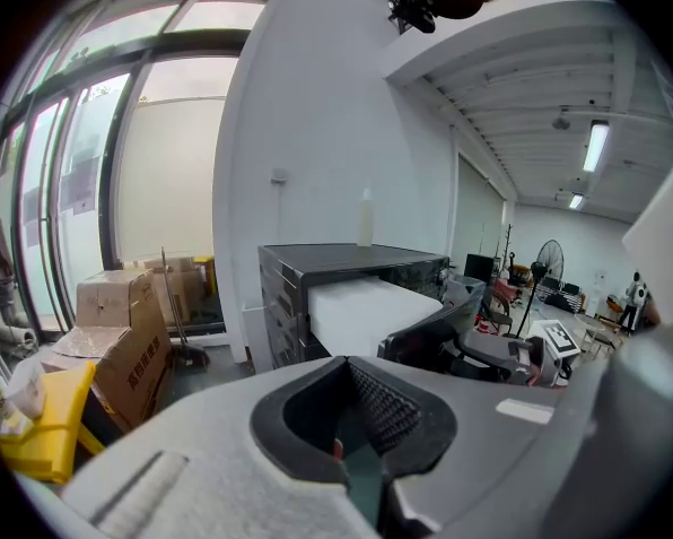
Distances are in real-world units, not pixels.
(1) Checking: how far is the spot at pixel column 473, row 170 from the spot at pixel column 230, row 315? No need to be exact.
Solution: 367 centimeters
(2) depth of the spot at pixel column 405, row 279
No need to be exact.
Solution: 39 centimeters
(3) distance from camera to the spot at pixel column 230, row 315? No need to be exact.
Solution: 97 centimeters
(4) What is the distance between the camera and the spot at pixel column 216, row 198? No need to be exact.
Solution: 81 centimeters
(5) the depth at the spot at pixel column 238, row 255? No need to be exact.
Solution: 95 centimeters
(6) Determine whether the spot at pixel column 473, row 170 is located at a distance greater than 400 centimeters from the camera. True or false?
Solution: False
